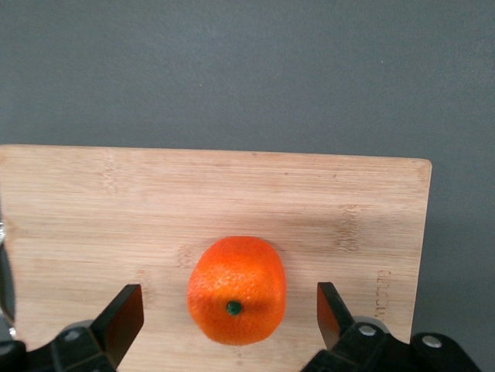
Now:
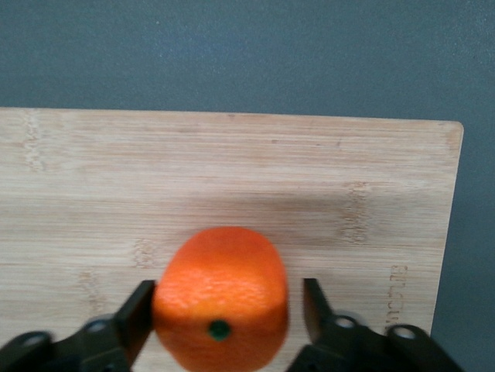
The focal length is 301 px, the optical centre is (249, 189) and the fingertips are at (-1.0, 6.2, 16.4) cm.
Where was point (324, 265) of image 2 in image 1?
[324, 268]
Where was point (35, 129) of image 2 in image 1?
[111, 162]
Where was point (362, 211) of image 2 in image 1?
[354, 227]
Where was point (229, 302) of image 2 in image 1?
[241, 288]
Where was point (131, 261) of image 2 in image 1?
[176, 262]
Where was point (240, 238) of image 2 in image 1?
[250, 244]
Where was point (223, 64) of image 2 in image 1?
[249, 114]
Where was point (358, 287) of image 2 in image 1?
[351, 287]
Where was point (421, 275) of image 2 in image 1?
[401, 278]
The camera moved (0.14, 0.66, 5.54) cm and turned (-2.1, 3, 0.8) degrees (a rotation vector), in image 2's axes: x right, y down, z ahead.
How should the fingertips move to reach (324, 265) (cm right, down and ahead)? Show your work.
Same point in image 1: (324, 268)
Lens distortion: small
Without the rotation = (324, 268) rotated by (2.1, -3, -0.8) degrees = (308, 255)
Parallax in x = 308 − 324 = -16 px
Pixels from centre = 308 − 249 = 59 px
Depth = (focal length × move right − pixels from centre × move ahead) / parallax = (301 × 0.14 − 59 × 5.54) / (-16) = (42.14 − 326.86) / (-16) = -284.72 / (-16) = 17.8 cm
Right of the camera = (x − centre x) × depth / focal length = (324 − 249) × 17.8 / 301 = 4.4 cm
Down from the camera = (y − centre y) × depth / focal length = (265 − 189) × 17.8 / 301 = 4.5 cm
Offset = (right, down, depth) − fingertips = (4.4, 4.5, 17.8) − (-1.0, 6.2, 16.4) = (5.4, -1.7, 1.4) cm
Between the fingers? no
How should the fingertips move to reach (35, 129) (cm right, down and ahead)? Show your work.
Same point in image 1: (111, 162)
Lens distortion: small
Without the rotation = (111, 162) rotated by (2.1, -3, -0.8) degrees = (90, 152)
Parallax in x = 90 − 35 = 55 px
Pixels from centre = 90 − 249 = -159 px
Depth = (focal length × move right − pixels from centre × move ahead) / parallax = (301 × 0.14 − (-159) × 5.54) / 55 = (42.14 − (-880.86)) / 55 = 923 / 55 = 16.8 cm
Right of the camera ≈ -12.1 cm
Down from the camera ≈ -3.4 cm
Offset = (right, down, depth) − fingertips = (-12.1, -3.4, 16.8) − (-1.0, 6.2, 16.4) = (-11.1, -9.6, 0.4) cm
Between the fingers? no
